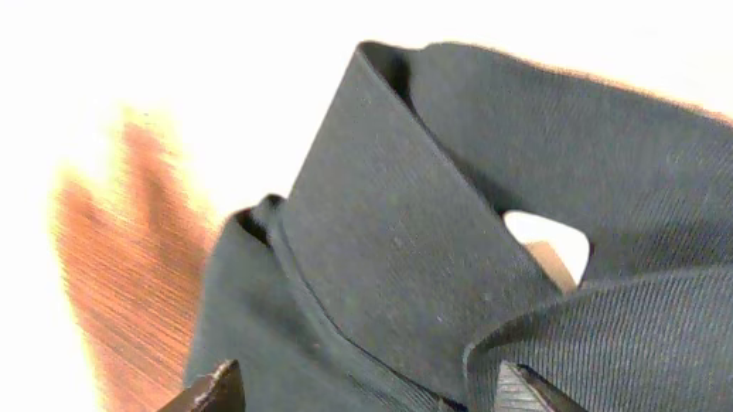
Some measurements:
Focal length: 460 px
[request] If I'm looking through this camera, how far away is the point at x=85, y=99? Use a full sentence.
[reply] Judging by eye, the point at x=85, y=99 is 264 mm from the camera.
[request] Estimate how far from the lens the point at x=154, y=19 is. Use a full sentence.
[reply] From the lens, the point at x=154, y=19 is about 234 mm away.
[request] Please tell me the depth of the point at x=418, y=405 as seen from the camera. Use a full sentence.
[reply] The image puts the point at x=418, y=405 at a depth of 133 mm.
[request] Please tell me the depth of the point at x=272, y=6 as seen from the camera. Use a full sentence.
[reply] In this image, the depth of the point at x=272, y=6 is roughly 199 mm.
